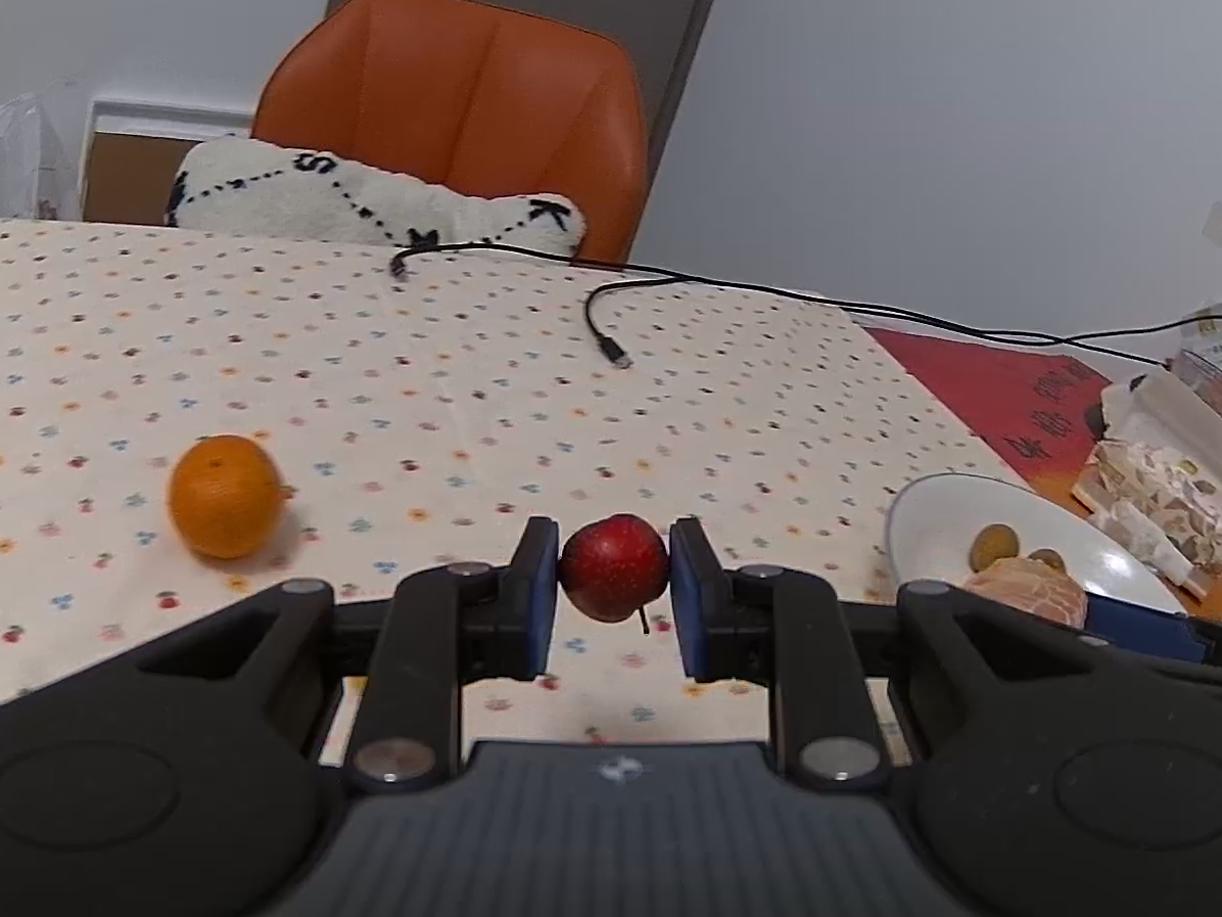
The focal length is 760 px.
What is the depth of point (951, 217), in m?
1.13
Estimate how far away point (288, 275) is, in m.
0.43
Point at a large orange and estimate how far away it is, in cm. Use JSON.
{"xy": [225, 493], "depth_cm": 22.1}
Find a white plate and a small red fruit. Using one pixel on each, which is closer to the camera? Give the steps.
White plate: pixel (934, 520), depth ≈ 35.2 cm
Small red fruit: pixel (616, 566), depth ≈ 13.6 cm
Comparison: 13.6 < 35.2
Closer to the camera: small red fruit
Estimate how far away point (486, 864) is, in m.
0.05
